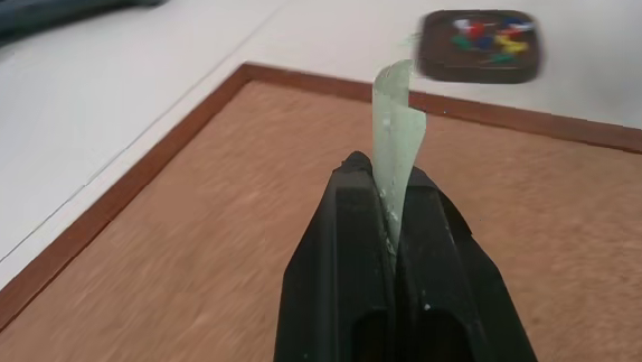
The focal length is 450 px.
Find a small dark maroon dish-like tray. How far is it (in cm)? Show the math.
Location: (466, 46)
Opposite edges: (417, 47), (540, 47)
Apparent size = 540 − 417 = 123 px
Actual size ≈ 8.7 cm
Depth = focal length × actual size ÷ apparent size = 450 × 8.7 ÷ 123 = 31.8 cm
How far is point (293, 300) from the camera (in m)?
0.060
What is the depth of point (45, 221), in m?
0.261
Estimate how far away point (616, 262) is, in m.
0.181
